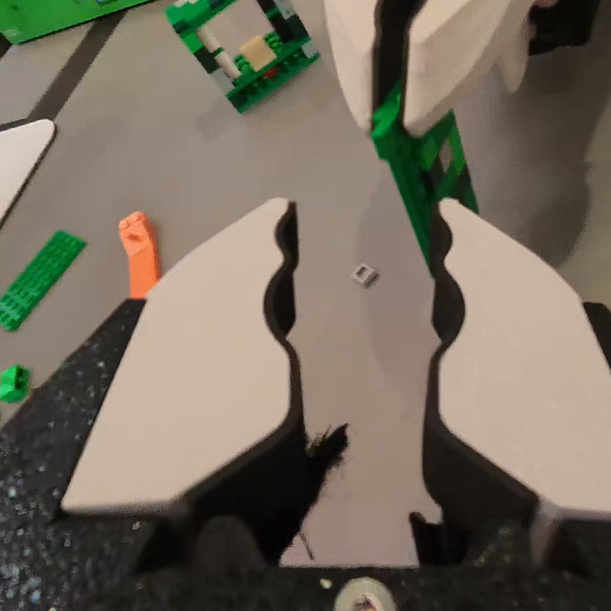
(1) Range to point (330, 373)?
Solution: ~8.4 inches
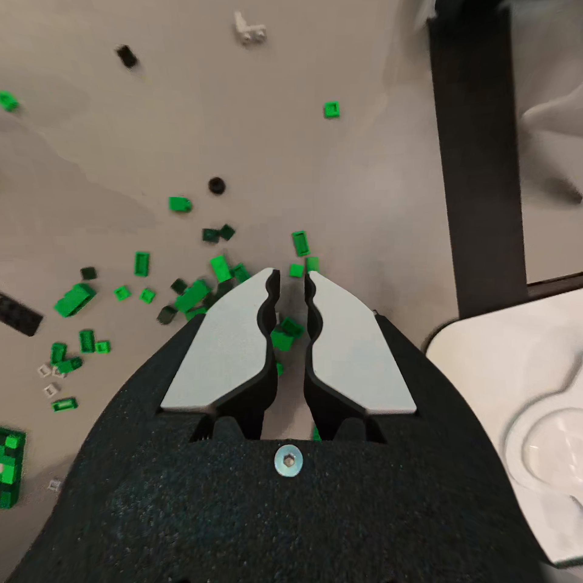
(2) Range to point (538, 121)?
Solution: ~5.7 inches
